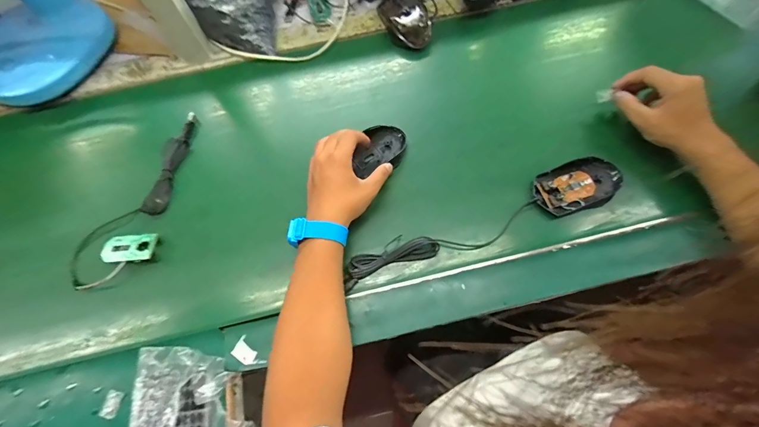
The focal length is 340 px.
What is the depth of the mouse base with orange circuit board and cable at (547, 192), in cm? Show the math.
Edge pixels: (343, 268), (620, 171)
Real span ≈ 36.7 cm
Span in pixels = √((620 − 343)² + (268 − 171)²) = 293 px
Depth = focal length × real span / span in pixels = 340 × 36.7 / 293 = 42.6 cm
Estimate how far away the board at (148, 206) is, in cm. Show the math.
Edge pixels: (198, 122), (69, 273)
Real span ≈ 27.2 cm
Span in pixels = √((198 − 69)² + (273 − 122)²) = 199 px
Depth = focal length × real span / span in pixels = 340 × 27.2 / 199 = 46.5 cm
